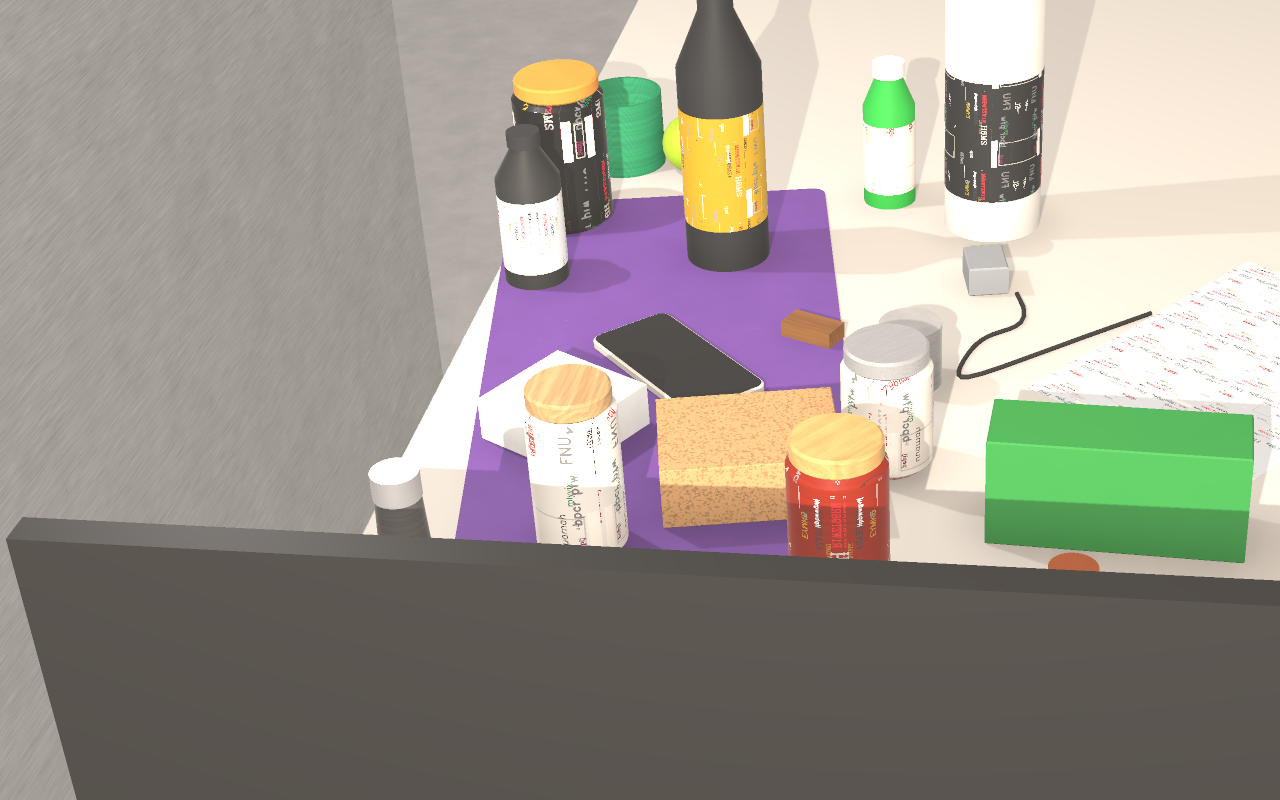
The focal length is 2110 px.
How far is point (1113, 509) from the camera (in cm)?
149.3
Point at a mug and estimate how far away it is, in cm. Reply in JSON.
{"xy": [633, 126], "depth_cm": 208.8}
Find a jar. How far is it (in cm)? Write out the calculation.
Position in the image: (569, 134)
Edges: (553, 60), (569, 233)
Apparent size = √((569 - 553)² + (233 - 60)²) = 174 px
True size ≈ 16.3 cm
Depth = focal length · true size / apparent size = 2110 · 16.3 / 174 = 197.7 cm
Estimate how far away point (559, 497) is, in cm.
150.9
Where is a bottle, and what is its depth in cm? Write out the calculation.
Position in the image: (889, 137)
Edges: (888, 56), (889, 209)
Apparent size = √((889 - 888)² + (209 - 56)²) = 153 px
True size ≈ 14.7 cm
Depth = focal length · true size / apparent size = 2110 · 14.7 / 153 = 202.7 cm
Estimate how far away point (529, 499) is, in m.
1.623
